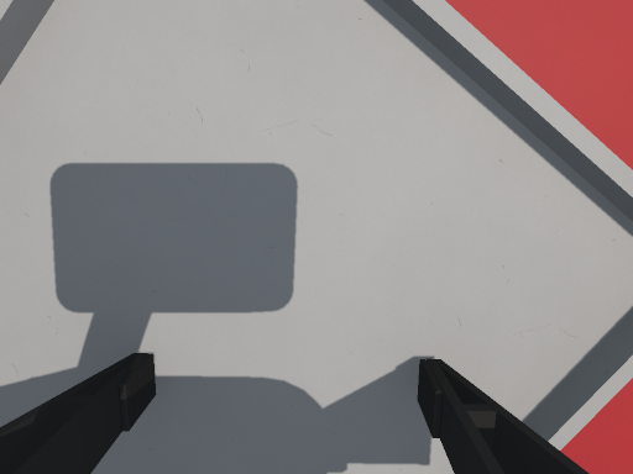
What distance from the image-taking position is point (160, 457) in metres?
0.12

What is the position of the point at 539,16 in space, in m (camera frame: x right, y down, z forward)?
(0.058, -0.057, 0.102)

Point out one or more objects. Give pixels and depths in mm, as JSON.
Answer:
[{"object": "tray", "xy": [299, 230], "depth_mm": 108}]

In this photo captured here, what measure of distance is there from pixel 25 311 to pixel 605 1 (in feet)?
0.58

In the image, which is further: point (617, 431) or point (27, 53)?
point (617, 431)

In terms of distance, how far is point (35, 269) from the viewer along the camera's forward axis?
0.358 feet

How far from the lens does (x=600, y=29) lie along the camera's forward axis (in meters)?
0.10

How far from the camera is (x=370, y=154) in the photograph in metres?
0.10

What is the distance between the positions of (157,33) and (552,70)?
0.10 meters

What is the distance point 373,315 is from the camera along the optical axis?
0.11 metres

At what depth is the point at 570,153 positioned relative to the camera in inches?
3.91

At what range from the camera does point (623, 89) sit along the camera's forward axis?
0.10 meters

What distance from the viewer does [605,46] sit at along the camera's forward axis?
0.339 ft

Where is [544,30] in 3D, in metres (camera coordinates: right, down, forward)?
(0.059, -0.054, 0.103)

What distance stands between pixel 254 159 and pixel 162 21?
41mm

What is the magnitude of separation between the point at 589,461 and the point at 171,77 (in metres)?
0.17

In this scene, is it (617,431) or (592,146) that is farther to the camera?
(617,431)
